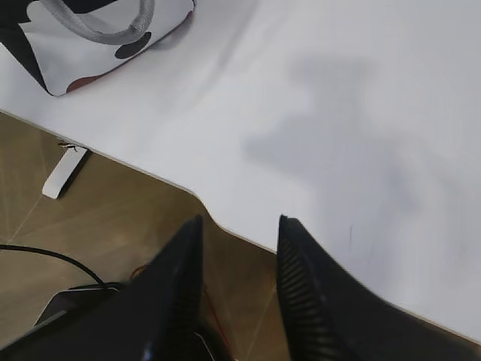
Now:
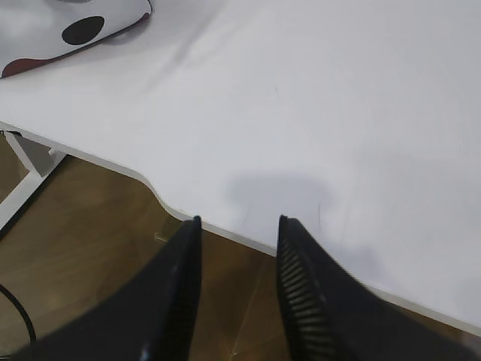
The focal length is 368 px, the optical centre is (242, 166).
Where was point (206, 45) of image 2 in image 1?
[248, 46]
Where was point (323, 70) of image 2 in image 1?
[367, 71]
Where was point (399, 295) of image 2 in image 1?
[417, 311]
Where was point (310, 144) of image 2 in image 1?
[347, 159]
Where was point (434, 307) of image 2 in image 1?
[447, 324]
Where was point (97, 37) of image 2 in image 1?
[145, 47]
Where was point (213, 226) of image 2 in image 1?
[256, 243]
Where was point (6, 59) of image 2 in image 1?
[68, 78]
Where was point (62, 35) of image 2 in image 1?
[115, 54]
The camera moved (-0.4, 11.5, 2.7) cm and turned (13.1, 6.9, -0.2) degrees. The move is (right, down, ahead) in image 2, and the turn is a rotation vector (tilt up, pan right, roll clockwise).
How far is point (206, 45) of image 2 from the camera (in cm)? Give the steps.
Same point in image 1: (248, 46)
Lens distortion: small
With the camera's turn undone = (248, 46) rotated by (-13.1, -6.9, 0.2) degrees = (204, 134)
Shift in y = 134 - 45 = 89 px
Pixels from centre = 134 - 166 = -32 px
Depth = (focal length × move down - pixels from centre × move ahead) / shift = (368 × 11.5 - (-32) × 2.7) / 89 = (4232 - (-86.4)) / 89 = 4318.4 / 89 = 48.5 cm
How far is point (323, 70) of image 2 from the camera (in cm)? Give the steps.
Same point in image 1: (367, 71)
Lens distortion: small
With the camera's turn undone = (367, 71) rotated by (-13.1, -6.9, 0.2) degrees = (316, 159)
Shift in y = 159 - 70 = 89 px
Pixels from centre = 159 - 166 = -7 px
Depth = (focal length × move down - pixels from centre × move ahead) / shift = (368 × 11.5 - (-7) × 2.7) / 89 = (4232 - (-18.9)) / 89 = 4250.9 / 89 = 47.8 cm
